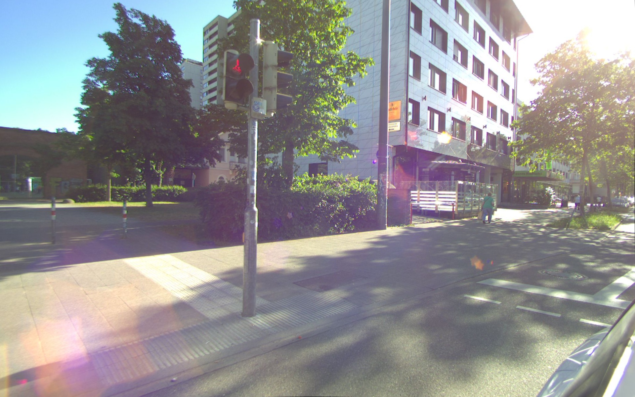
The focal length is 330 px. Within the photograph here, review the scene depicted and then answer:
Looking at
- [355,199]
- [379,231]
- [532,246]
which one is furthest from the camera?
[355,199]

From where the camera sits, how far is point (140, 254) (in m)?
6.75

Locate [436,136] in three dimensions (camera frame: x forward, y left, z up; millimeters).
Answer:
(24019, -9032, 4116)

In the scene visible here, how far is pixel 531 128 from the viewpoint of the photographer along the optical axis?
19.6 meters

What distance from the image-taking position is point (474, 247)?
8.90 metres

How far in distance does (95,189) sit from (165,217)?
19.0 meters

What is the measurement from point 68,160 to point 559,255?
31.9 meters

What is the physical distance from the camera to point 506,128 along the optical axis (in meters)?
35.6

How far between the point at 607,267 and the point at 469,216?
513 inches

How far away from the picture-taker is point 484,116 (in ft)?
101

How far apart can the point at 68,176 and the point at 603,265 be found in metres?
39.7

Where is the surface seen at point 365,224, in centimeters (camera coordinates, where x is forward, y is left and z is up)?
(1284, -206, -112)

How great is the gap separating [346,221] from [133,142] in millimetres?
11659

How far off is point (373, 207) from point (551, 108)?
13983 mm

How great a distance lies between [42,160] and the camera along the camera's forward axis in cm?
3140

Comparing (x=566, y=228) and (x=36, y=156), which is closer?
(x=566, y=228)

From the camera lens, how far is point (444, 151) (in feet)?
82.1

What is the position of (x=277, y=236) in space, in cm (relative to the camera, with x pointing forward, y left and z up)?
(976, 105, -118)

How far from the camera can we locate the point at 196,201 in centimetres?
954

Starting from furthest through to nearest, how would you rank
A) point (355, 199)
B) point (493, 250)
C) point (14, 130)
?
point (14, 130) → point (355, 199) → point (493, 250)

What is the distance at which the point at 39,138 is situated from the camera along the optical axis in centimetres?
3076

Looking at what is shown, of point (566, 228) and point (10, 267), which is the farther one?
point (566, 228)

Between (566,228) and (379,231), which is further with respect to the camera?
(566,228)
